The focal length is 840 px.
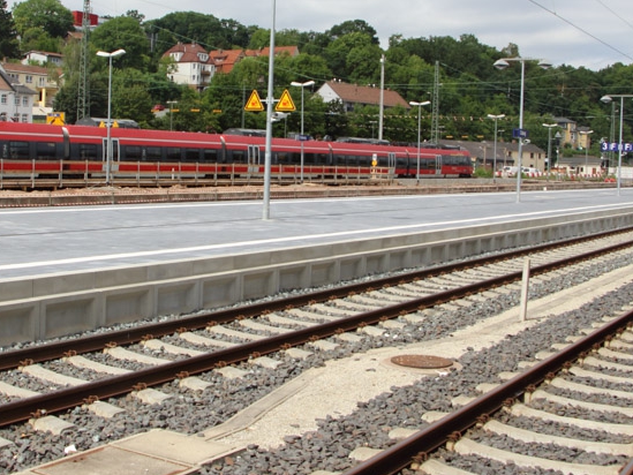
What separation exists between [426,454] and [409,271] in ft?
36.0

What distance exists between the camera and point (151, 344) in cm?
1000

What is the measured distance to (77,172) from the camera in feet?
130

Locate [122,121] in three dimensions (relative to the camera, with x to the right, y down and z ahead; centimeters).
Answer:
(-1120, -669, 4787)

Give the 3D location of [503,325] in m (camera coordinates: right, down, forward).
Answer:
(2.68, 1.26, 12.26)

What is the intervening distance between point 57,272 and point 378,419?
592 cm

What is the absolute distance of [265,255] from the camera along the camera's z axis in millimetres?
14222

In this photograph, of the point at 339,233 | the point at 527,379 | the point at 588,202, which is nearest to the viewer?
the point at 527,379

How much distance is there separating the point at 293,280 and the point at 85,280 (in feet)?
14.7

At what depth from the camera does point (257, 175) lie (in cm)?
4997

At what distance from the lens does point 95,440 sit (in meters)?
6.63

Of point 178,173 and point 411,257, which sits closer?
point 411,257

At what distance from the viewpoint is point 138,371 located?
8.19 m

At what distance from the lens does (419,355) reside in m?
9.87

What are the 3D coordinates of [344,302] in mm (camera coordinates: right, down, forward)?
(435, 1023, 13425)

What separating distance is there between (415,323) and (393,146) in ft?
179

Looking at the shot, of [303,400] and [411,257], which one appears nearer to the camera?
[303,400]

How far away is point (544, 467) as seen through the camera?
6.42 m

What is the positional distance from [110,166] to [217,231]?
1982 centimetres

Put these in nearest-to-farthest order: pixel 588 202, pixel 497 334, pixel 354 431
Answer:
pixel 354 431 < pixel 497 334 < pixel 588 202

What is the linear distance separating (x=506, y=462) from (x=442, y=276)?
10.9 m

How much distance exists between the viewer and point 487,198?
150ft

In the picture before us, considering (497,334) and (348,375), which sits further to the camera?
(497,334)
